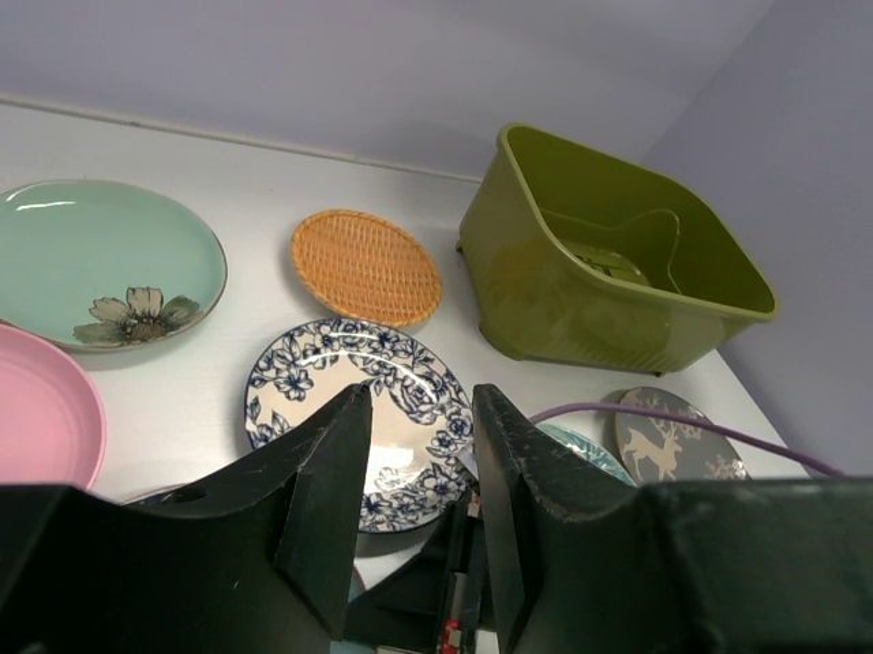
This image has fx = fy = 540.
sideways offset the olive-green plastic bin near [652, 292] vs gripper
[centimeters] Right by 21.4 cm
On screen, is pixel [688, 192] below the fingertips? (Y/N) N
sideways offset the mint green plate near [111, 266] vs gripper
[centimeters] Left by 27.9 cm
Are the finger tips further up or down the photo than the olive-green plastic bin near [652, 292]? Down
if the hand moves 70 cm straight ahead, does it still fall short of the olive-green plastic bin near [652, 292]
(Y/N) N
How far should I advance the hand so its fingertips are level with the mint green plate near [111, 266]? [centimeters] 25.4 cm
